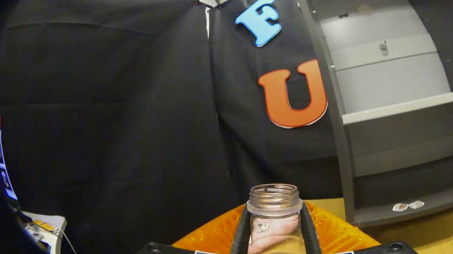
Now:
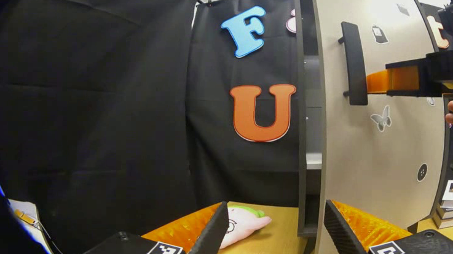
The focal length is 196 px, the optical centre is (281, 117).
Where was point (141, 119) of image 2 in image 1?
[169, 122]
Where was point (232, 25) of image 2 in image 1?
[246, 18]
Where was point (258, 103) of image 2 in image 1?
[289, 86]
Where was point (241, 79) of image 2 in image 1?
[267, 67]
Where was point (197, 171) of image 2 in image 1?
[239, 171]
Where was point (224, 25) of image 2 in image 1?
[238, 20]
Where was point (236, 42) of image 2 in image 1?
[253, 32]
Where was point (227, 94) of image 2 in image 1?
[256, 84]
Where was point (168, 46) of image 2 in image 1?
[186, 49]
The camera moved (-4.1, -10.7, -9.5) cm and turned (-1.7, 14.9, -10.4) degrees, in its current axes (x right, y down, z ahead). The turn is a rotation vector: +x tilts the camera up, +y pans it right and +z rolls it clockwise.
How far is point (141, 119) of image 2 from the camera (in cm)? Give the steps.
Same point in image 1: (169, 122)
Lens distortion: too large to triangulate
Depth ≈ 66.4 cm
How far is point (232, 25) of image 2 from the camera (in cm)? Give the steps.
Same point in image 1: (246, 18)
Lens distortion: too large to triangulate
Depth ≈ 93.7 cm
